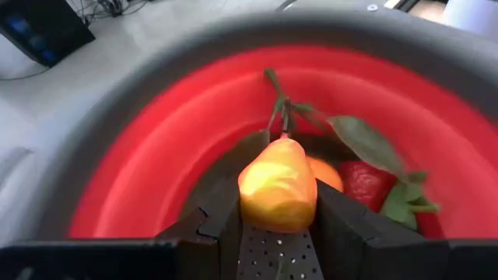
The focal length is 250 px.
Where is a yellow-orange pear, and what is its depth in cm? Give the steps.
Pixel: (277, 183)
Edge pixels: (239, 190), (315, 181)
Apparent size = √((315 - 239)² + (190 - 181)²) = 77 px
Physical size ≈ 2.8 cm
Depth = focal length × physical size / apparent size = 250 × 2.8 / 77 = 9.1 cm
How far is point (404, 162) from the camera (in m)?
0.126
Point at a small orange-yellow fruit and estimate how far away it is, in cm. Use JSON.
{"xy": [325, 173], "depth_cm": 12.9}
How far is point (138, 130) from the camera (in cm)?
12.4
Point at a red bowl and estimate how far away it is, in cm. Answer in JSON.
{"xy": [213, 108], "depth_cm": 14.6}
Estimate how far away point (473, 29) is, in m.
0.340
